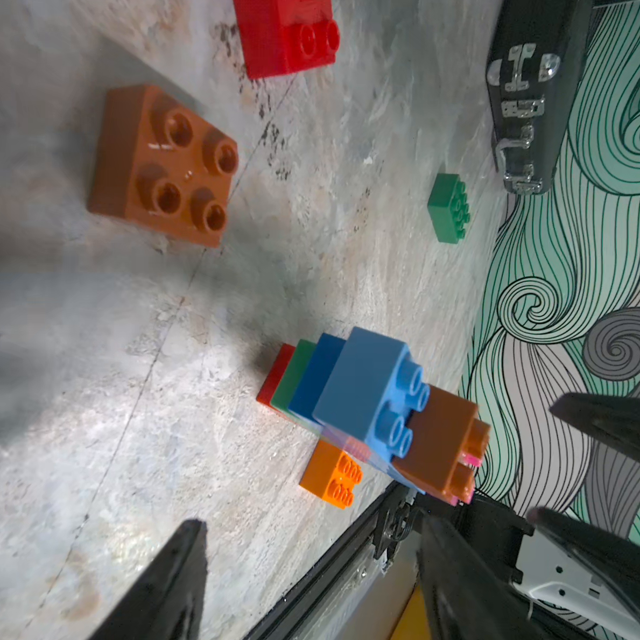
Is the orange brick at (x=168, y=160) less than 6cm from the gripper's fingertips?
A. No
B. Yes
A
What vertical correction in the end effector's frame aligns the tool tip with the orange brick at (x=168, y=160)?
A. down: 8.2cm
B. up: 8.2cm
B
